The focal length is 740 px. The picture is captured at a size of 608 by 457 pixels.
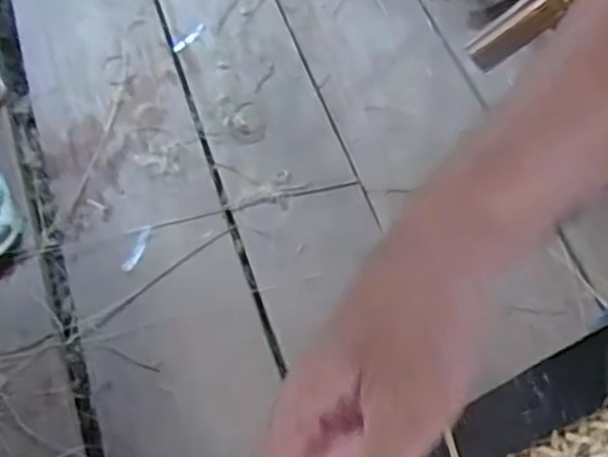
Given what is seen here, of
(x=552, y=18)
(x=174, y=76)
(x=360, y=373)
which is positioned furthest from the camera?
(x=174, y=76)

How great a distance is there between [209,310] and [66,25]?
2.400ft

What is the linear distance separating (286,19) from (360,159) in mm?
393

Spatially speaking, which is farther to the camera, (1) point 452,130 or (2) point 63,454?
(1) point 452,130

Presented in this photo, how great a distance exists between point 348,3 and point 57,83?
638 mm

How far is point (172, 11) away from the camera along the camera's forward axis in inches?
63.06

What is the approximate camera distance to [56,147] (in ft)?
4.918

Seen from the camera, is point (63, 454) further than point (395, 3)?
No

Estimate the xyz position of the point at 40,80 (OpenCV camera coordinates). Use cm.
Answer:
(-54.7, -30.9, 155.2)

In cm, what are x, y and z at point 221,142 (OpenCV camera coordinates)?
(-15.9, -16.7, 144.0)

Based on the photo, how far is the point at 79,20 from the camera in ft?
5.233

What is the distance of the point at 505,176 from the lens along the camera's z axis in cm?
29.6

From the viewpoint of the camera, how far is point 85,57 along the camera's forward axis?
154.1cm

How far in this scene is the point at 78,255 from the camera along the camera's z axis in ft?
4.420

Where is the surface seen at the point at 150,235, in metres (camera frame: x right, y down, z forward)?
(-0.276, 0.011, 1.358)

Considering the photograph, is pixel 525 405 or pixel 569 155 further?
pixel 525 405

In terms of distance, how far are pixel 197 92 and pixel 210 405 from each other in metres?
0.619

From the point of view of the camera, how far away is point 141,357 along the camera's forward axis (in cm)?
126.9

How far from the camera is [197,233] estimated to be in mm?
1362

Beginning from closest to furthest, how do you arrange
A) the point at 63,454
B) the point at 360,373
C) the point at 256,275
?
1. the point at 360,373
2. the point at 63,454
3. the point at 256,275

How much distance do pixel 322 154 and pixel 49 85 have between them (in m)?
0.600

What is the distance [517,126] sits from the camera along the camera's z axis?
305mm

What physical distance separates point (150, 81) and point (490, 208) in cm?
129.5
